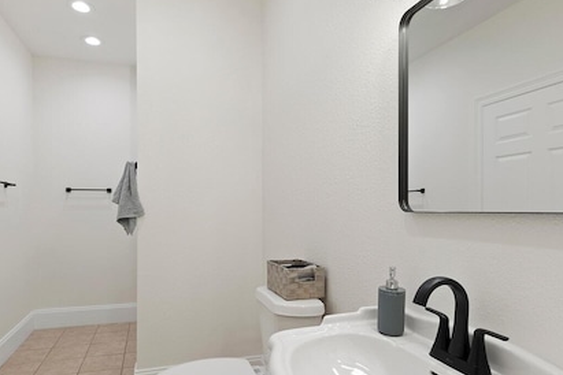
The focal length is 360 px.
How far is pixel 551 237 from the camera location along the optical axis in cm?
80

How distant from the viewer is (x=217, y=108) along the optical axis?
241cm

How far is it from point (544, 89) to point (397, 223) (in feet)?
1.82

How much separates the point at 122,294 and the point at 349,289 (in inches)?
112

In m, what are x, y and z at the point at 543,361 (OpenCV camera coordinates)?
(0.54, 0.37, 0.77)

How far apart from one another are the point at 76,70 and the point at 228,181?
7.46 ft

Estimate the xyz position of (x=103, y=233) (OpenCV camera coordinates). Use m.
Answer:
(-1.79, 0.46, 3.52)

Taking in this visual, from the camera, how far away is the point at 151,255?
7.27 ft

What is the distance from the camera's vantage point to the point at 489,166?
0.96 metres

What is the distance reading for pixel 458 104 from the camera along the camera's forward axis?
42.2 inches

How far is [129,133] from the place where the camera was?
3645 mm

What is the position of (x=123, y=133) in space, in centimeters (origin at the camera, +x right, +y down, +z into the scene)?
(-160, -54, 363)

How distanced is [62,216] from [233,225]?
206 centimetres

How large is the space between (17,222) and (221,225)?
1873 mm

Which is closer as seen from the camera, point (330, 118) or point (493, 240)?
point (493, 240)

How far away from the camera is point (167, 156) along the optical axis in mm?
2283

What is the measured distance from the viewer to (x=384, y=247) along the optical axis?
130 cm

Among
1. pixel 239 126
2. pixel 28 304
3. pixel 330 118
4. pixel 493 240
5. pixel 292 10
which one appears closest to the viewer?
pixel 493 240

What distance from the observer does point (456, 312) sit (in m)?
0.89

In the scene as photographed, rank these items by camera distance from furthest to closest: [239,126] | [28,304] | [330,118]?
[28,304] → [239,126] → [330,118]

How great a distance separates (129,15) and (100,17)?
0.22 metres

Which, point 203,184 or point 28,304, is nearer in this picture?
point 203,184

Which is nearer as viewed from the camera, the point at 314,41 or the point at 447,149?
the point at 447,149
